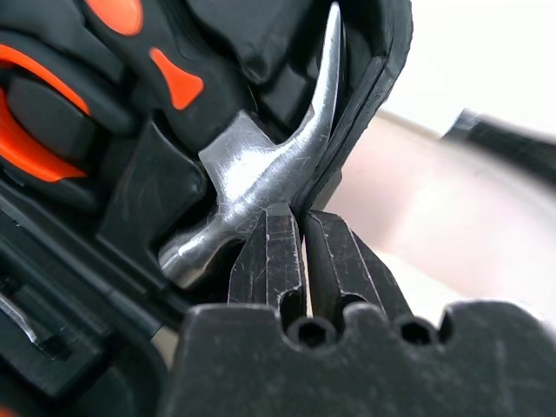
| camera-to-pixel [228, 110] distance (meters) | 0.09 |
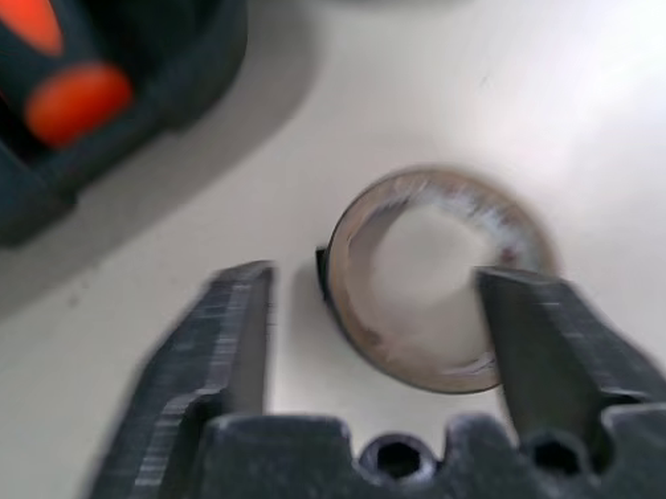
| camera-to-black tape roll at [433, 275] distance (meters) | 0.12 |
